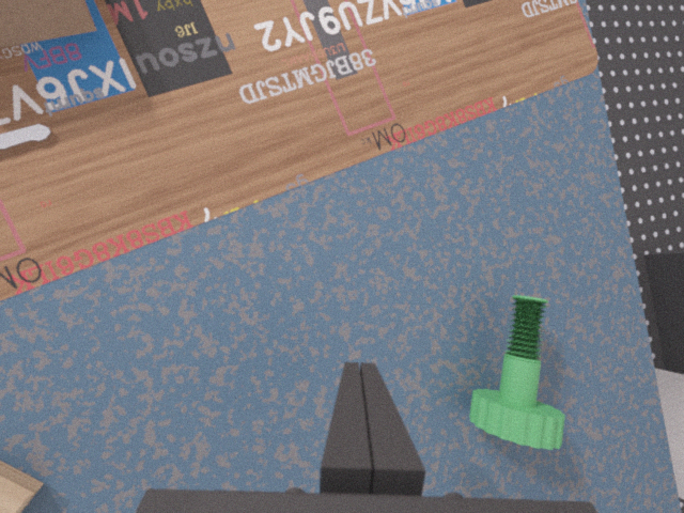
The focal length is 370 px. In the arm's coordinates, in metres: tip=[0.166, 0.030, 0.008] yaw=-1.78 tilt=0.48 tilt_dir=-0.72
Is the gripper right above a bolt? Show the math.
Bolt: at (519, 387)
Spot straight below the gripper: (320, 340)
Offset right in the image ≈ 0.108 m
Offset up in the image ≈ -0.021 m
Image right, in the arm's axes = (cos(yaw), sin(yaw)) = (cos(-1.78), sin(-1.78)) = (-0.208, -0.978)
Image up, in the arm's axes = (-sin(yaw), cos(yaw)) = (0.978, -0.208)
Move = offset right × image right + offset up × image up = 0.108 × (-0.208, -0.978) + (-0.021) × (0.978, -0.208) = (-0.043, -0.101) m
Goal = tip + move = (0.166, 0.030) + (-0.043, -0.101) = (0.123, -0.071) m
Length of the move = √((-0.043)² + (-0.101)²) = 0.110 m
Lined up (within 0.02 m)? 0.110 ≥ 0.02, so no
